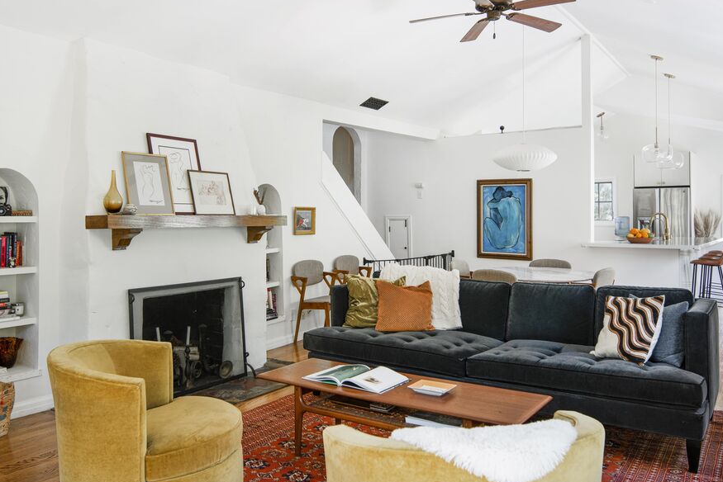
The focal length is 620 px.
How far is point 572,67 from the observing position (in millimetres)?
8478

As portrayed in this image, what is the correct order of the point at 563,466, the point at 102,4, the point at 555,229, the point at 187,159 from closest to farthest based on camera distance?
1. the point at 563,466
2. the point at 102,4
3. the point at 187,159
4. the point at 555,229

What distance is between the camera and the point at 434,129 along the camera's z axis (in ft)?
30.2

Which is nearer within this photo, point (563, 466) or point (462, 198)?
point (563, 466)

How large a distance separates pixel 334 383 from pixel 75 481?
4.27ft

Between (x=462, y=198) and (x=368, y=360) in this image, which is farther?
(x=462, y=198)

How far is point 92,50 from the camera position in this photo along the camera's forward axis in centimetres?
450

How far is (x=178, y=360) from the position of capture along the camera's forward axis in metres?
4.87

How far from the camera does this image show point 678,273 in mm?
7924

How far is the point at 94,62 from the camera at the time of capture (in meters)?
4.50

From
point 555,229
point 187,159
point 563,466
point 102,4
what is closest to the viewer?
point 563,466

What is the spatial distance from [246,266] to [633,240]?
509 cm

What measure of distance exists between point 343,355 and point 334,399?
114 centimetres

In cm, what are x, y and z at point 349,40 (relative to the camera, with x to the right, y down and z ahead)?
(-12, -192, 591)

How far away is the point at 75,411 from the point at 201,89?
3.44 meters

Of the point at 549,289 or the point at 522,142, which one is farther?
the point at 522,142

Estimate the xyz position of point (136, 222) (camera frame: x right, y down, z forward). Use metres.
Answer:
(-1.58, -0.13, 4.34)

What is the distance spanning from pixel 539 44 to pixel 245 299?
16.3 ft

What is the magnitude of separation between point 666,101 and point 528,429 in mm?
9232

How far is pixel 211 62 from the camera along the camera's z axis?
5333 mm

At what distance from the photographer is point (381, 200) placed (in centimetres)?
985

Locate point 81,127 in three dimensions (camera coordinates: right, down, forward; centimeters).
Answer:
(-200, -81, 443)

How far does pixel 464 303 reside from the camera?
4.91m
